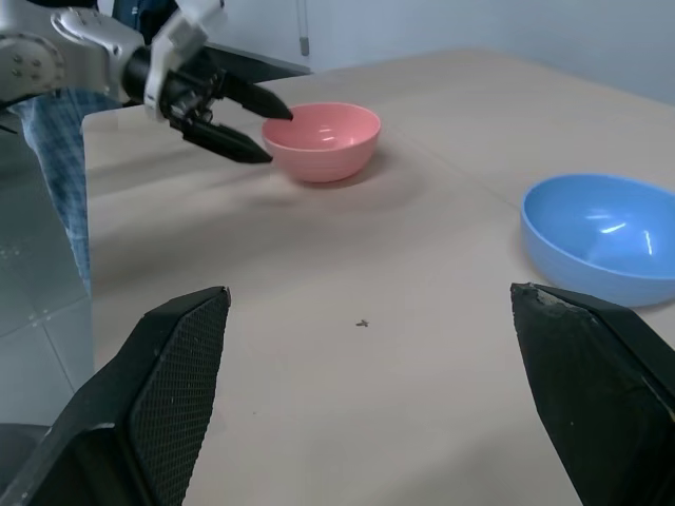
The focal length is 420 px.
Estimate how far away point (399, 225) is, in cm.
38.3
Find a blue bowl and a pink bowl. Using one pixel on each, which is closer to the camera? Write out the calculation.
Blue bowl: at (598, 232), depth ≈ 34.0 cm
Pink bowl: at (320, 158), depth ≈ 39.9 cm
Compare the depths: 34.0 < 39.9
Closer: blue bowl
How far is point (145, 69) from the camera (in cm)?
35.4
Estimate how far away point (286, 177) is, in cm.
45.4
